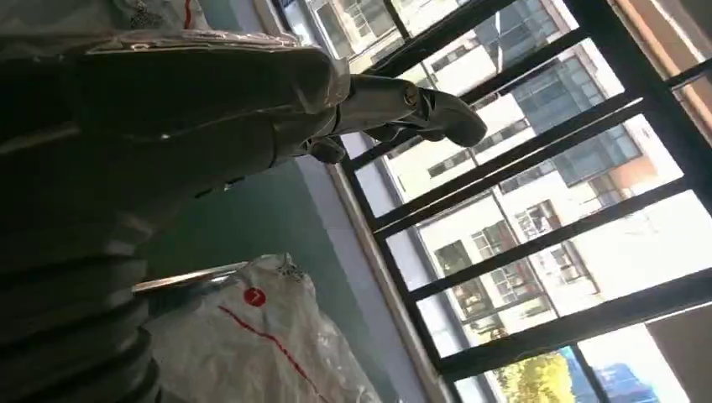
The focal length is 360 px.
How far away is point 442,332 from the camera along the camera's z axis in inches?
89.50

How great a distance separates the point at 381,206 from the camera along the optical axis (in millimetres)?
2388

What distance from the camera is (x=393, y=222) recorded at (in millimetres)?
2367

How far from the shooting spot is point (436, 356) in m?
2.199
